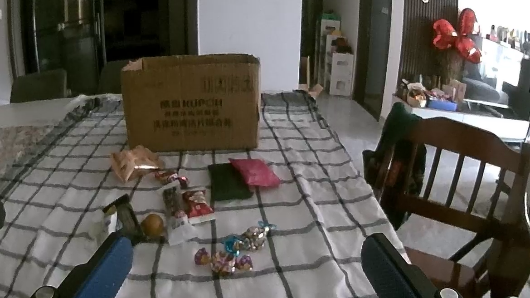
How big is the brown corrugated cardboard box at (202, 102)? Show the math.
Physical size ≈ 22.5 cm
Edges: (123, 104), (259, 101)
Apparent size = √((259 - 123)² + (104 - 101)²) = 136 px
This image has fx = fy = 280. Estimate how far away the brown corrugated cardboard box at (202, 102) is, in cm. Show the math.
Distance = focal length × physical size / apparent size = 280 × 22.5 / 136 = 46.3 cm
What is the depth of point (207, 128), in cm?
46.3
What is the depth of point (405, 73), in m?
2.260
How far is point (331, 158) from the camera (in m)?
0.458
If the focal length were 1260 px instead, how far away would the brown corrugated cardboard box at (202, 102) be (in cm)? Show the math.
Distance = focal length × physical size / apparent size = 1260 × 22.5 / 136 = 208.5 cm
